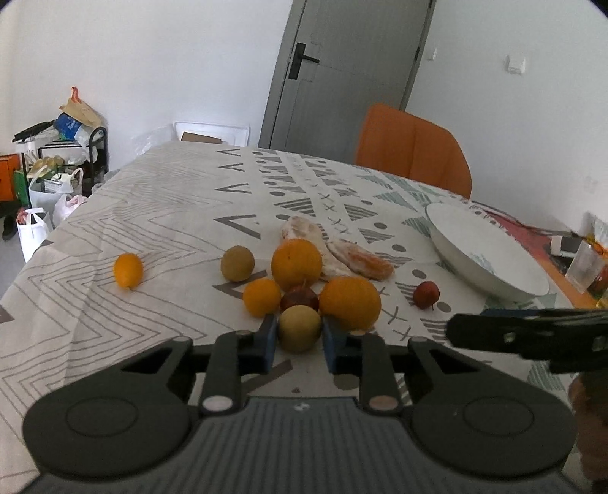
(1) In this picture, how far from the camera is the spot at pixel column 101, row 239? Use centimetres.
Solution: It's about 19.9 cm away.
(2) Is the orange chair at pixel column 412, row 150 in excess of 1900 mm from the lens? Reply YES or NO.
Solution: NO
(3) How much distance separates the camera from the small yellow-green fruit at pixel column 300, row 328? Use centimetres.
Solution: I'd say 14.3 cm.
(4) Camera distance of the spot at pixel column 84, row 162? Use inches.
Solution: It's roughly 48.5 in from the lens.
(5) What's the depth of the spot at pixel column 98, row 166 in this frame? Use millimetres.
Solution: Roughly 1359 mm.
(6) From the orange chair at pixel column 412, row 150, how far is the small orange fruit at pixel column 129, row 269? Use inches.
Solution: Best guess: 36.1 in.
